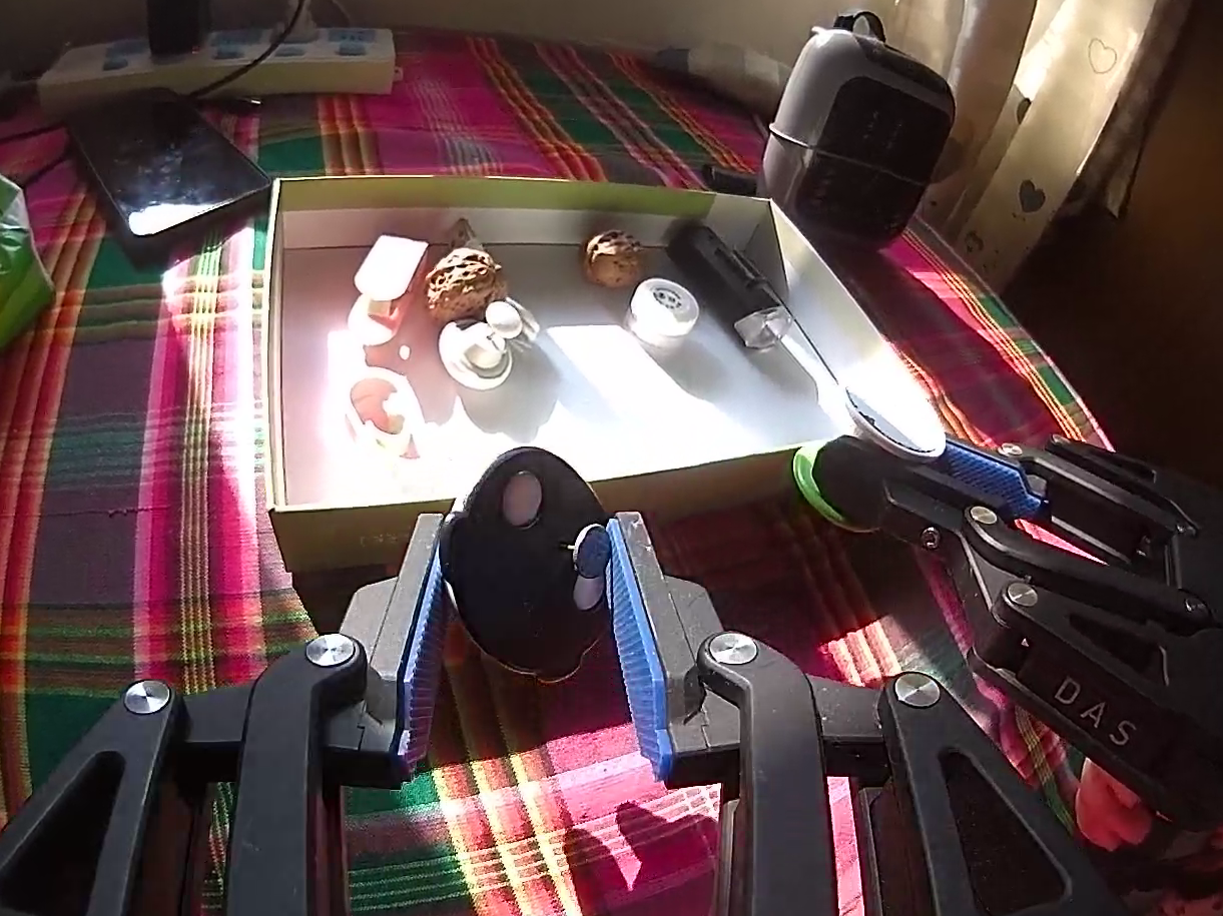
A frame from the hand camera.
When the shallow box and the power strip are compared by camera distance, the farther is the power strip.
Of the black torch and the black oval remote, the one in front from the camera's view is the black oval remote.
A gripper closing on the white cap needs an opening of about 3 centimeters.
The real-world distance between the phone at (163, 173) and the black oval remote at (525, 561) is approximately 27 centimeters.
